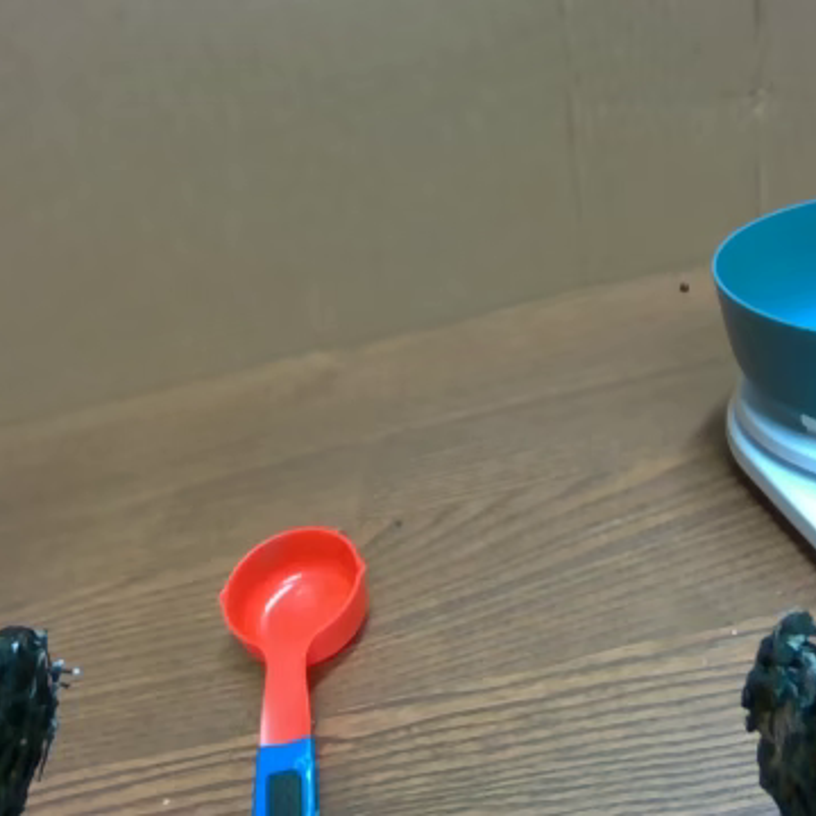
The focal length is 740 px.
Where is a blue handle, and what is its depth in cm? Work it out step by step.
Position in the image: (286, 755)
Edges: (257, 776), (313, 776)
Size in pixels = 313 - 257 = 56 px
Actual size ≈ 2.1 cm
Depth = focal length * actual size / size in pixels = 740 * 2.1 / 56 = 27.8 cm
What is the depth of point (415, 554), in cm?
37.4
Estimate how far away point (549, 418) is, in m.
0.45
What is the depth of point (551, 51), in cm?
53.2
